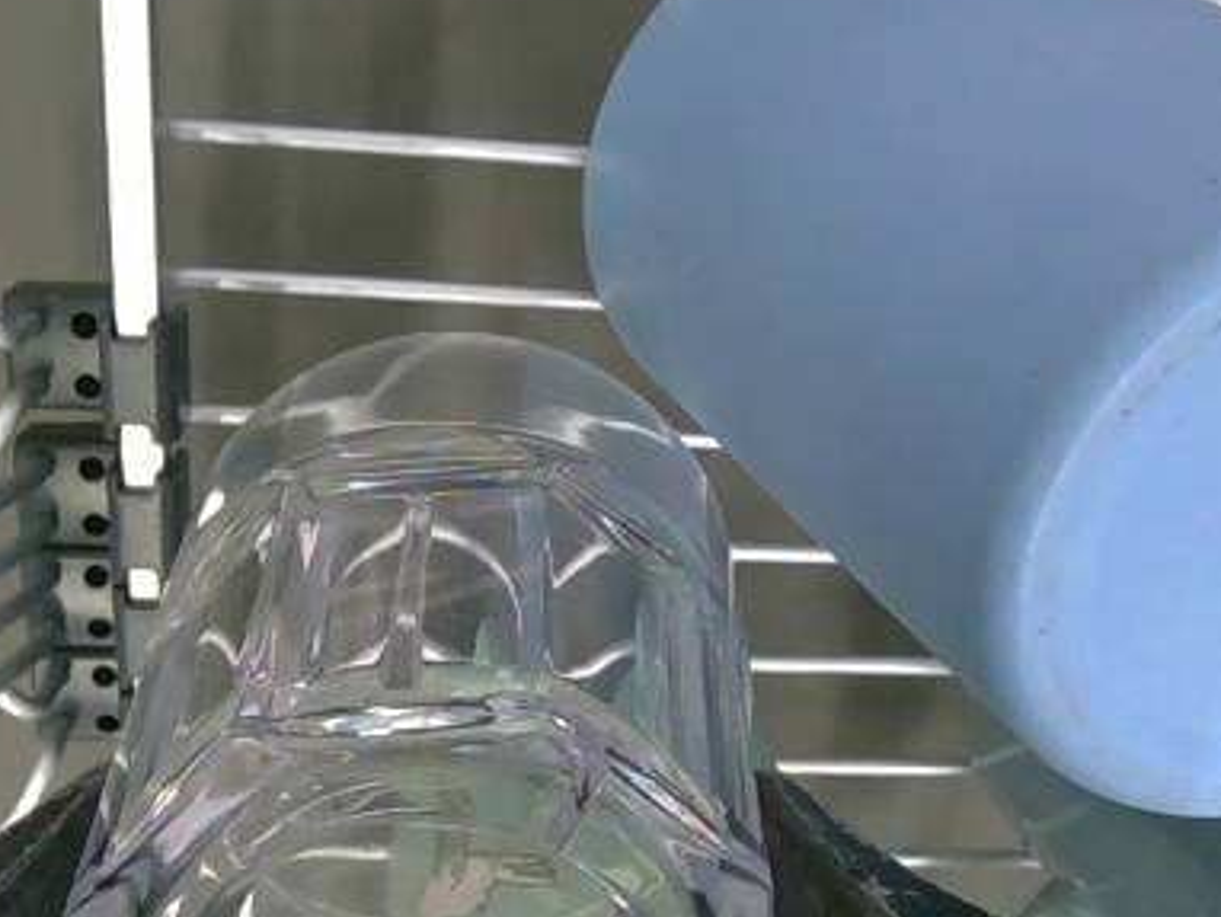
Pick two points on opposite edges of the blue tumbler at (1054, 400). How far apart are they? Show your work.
Physical span ≈ 6.8 cm
Edges: (951, 664), (1211, 4)
Apparent span = √((1211 - 951)² + (664 - 4)²) = 709 px
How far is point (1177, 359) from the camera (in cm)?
9.1
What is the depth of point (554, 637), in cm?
12.1
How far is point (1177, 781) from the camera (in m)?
0.112
